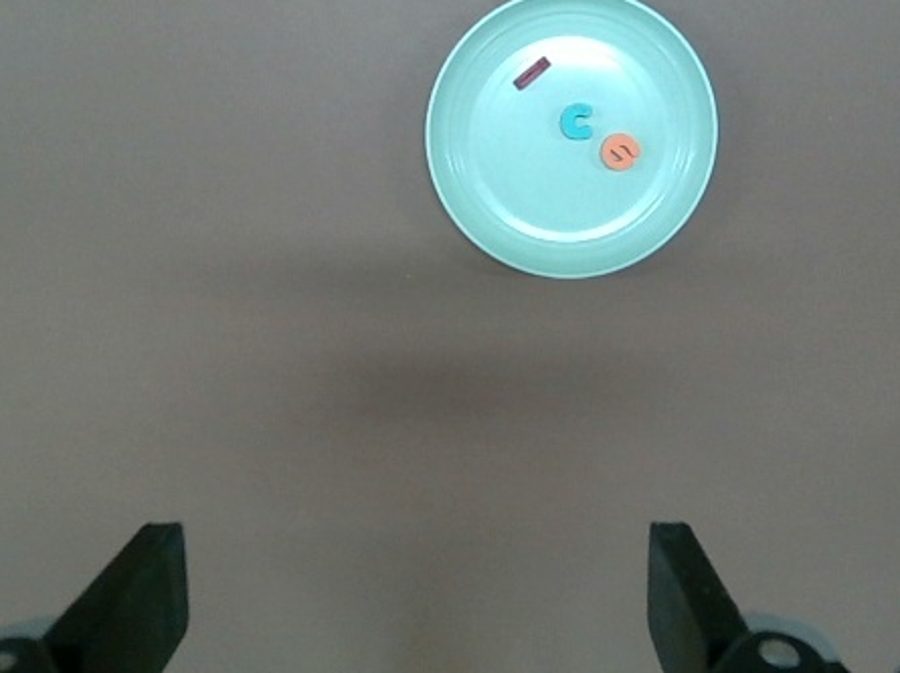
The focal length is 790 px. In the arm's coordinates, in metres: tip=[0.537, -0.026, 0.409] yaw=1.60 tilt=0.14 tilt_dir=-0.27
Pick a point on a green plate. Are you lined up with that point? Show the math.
Green plate: at (514, 213)
Going straight down, the gripper lands at: (478, 207)
Gap right in the picture ≈ 0.026 m
Gap up in the picture ≈ -0.005 m
Picture right, in the arm's axes = (cos(yaw), sin(yaw)) = (cos(1.60), sin(1.60)) = (-0.029, 1.000)
Picture up, in the arm's axes = (-sin(yaw), cos(yaw)) = (-1.000, -0.029)
Move = gap right · picture right + gap up · picture up = 0.026 · (-0.029, 1.000) + (-0.005) · (-1.000, -0.029) = (0.004, 0.026) m
Goal = tip + move = (0.537, -0.026) + (0.004, 0.026) = (0.541, 0.000) m
Distance to move = √(0.004² + 0.026²) = 0.026 m
Lined up (within 0.02 m)? 0.026 ≥ 0.02, so no
